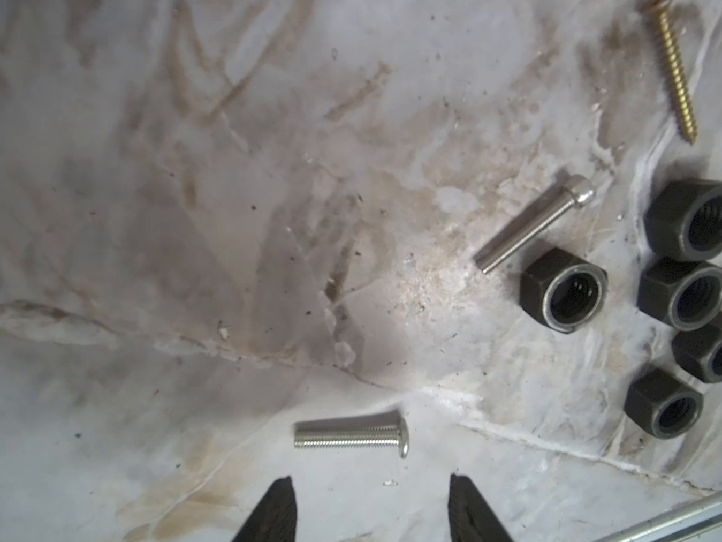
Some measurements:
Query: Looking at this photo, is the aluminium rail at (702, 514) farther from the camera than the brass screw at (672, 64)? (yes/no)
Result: yes
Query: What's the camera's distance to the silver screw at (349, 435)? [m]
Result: 0.119 m
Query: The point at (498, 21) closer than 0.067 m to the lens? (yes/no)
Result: no
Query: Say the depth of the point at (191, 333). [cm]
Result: 10.5 cm
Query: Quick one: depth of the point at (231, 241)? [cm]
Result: 9.8 cm
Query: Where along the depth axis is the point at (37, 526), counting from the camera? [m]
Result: 0.119 m
